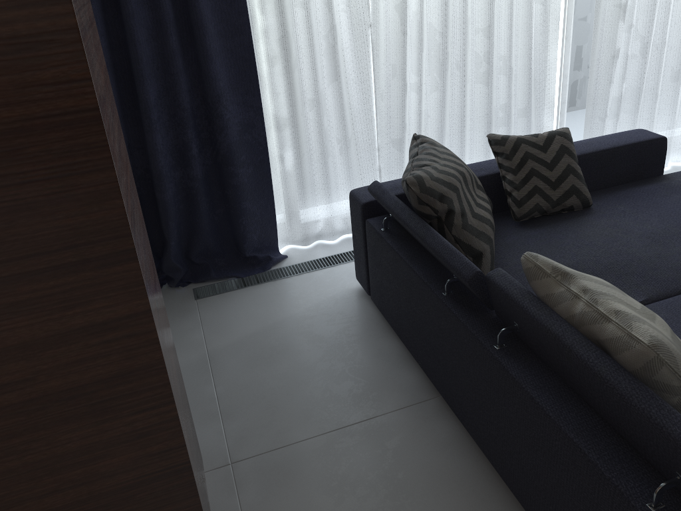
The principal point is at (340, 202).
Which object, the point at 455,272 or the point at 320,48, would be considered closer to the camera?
the point at 455,272

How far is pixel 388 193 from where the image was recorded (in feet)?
7.52

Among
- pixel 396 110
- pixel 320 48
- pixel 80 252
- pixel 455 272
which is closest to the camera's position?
pixel 80 252

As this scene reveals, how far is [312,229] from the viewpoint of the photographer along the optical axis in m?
3.20

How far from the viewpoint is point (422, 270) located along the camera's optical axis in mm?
2053

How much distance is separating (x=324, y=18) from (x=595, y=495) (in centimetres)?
223

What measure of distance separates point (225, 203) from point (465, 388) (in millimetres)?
1578

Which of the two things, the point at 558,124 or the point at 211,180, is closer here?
the point at 211,180

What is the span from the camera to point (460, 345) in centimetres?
181

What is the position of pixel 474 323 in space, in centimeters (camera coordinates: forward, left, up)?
(175, -40, -36)

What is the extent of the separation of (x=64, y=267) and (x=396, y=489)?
121 centimetres

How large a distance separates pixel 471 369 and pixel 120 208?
3.81 ft

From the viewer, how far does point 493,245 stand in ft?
7.21

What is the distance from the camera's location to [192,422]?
5.96ft

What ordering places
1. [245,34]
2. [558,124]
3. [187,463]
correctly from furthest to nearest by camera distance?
[558,124] → [245,34] → [187,463]

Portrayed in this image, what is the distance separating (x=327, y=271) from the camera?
9.71 ft

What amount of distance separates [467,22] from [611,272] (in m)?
1.52

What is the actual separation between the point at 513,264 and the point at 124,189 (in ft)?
5.12

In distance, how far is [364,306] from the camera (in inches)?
105

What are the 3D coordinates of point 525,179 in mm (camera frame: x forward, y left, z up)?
(2545, -802, 100)

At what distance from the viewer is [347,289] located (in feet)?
9.19

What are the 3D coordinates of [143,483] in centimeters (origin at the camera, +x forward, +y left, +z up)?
(134, 45, -64)

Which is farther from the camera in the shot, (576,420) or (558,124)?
(558,124)
